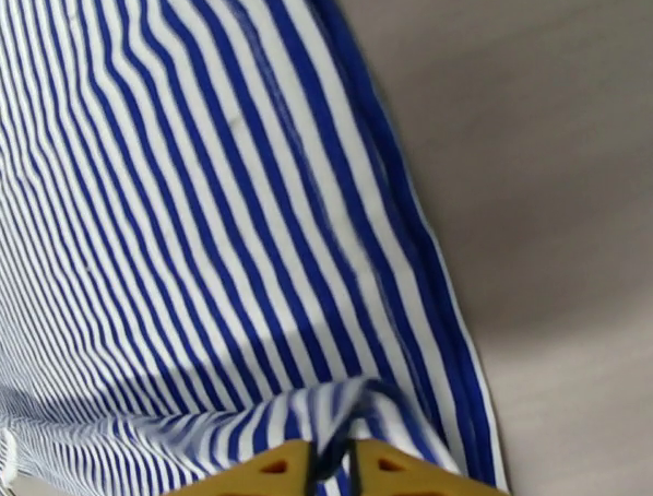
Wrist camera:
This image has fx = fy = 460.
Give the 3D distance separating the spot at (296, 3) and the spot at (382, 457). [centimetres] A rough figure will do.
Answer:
10 cm
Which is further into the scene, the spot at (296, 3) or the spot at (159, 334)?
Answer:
The spot at (159, 334)
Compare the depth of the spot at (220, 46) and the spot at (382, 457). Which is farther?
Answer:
The spot at (220, 46)
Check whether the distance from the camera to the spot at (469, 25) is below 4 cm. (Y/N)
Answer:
N
